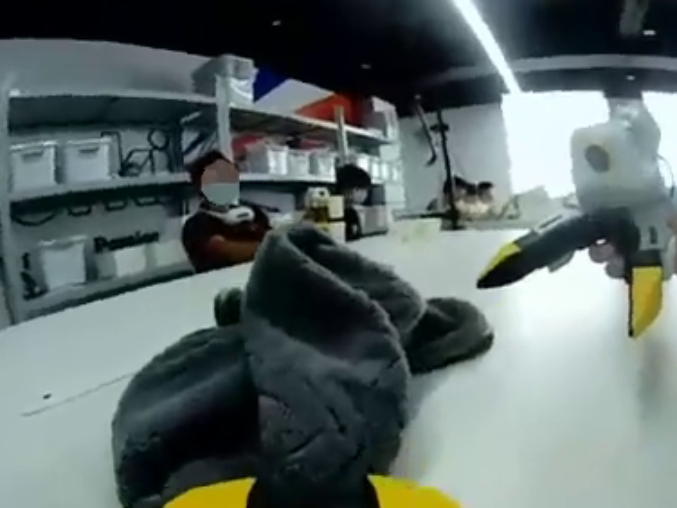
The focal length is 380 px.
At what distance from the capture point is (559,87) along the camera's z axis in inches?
191.78

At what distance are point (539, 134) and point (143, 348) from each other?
6260 millimetres

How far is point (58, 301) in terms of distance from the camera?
5.020 ft

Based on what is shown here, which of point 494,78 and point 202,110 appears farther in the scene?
point 494,78

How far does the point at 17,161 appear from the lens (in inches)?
53.65

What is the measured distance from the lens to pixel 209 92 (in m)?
2.759

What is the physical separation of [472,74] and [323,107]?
7.161ft

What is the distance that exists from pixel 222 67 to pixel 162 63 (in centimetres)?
67.1

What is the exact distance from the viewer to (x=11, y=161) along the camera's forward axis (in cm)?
133.8

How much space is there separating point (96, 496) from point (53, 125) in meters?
2.731

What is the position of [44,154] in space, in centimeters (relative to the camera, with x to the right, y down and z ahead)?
(-148.0, -58.8, 148.8)

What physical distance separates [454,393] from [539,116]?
630.2cm

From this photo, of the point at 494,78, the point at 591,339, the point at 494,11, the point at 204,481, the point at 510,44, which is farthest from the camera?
the point at 494,78

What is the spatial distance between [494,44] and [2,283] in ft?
15.744

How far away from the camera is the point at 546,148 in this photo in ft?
17.040

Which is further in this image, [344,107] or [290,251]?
[344,107]

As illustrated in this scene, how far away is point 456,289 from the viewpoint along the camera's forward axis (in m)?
0.523

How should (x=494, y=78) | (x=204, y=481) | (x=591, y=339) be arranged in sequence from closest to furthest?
(x=204, y=481), (x=591, y=339), (x=494, y=78)

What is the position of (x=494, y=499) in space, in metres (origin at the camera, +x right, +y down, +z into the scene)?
(0.066, 0.096, 0.122)

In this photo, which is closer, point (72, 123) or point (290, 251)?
point (290, 251)

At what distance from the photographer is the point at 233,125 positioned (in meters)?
3.197

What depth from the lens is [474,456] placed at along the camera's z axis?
6.06 inches

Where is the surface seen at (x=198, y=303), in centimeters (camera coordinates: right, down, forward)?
(-23.4, 7.9, 60.7)
